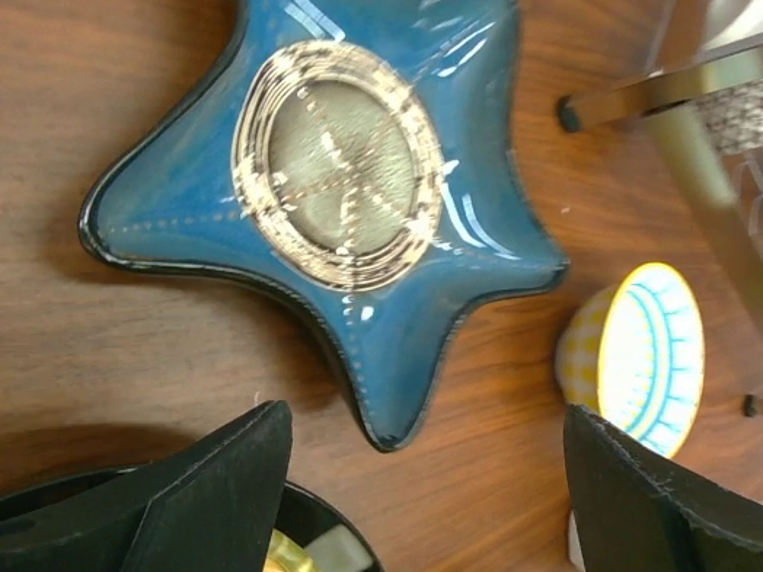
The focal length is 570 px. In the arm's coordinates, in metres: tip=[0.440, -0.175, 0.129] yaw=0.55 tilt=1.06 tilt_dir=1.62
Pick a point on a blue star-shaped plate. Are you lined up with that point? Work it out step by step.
Blue star-shaped plate: pixel (334, 172)
Where the gripper would land, going straight down: (257, 389)
Error right in the image ≈ 0.026 m
Error up in the image ≈ 0.092 m
Image right, in the arm's axes = (cos(yaw), sin(yaw)) = (cos(0.55), sin(0.55)) = (0.853, 0.523)
Image up, in the arm's axes = (-sin(yaw), cos(yaw)) = (-0.523, 0.853)
Move = error right · image right + error up · image up = 0.026 · (0.853, 0.523) + 0.092 · (-0.523, 0.853) = (-0.026, 0.092) m
Target = tip + move = (0.440, -0.175) + (-0.026, 0.092) = (0.414, -0.083) m
Length of the move = √((-0.026)² + 0.092²) = 0.096 m
Lined up (within 0.02 m)? 0.096 ≥ 0.02, so no
